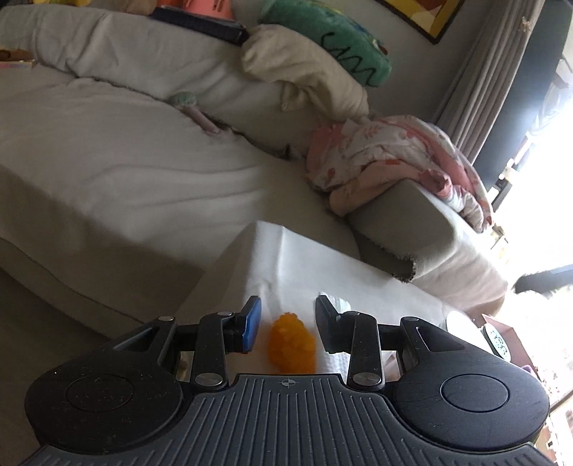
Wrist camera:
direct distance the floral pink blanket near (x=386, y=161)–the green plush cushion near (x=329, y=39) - 18.0 inches.
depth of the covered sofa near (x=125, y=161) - 15.6 inches.
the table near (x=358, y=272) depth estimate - 14.2 inches.
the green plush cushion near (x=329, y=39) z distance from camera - 26.4 inches.
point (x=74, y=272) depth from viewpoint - 13.8 inches.
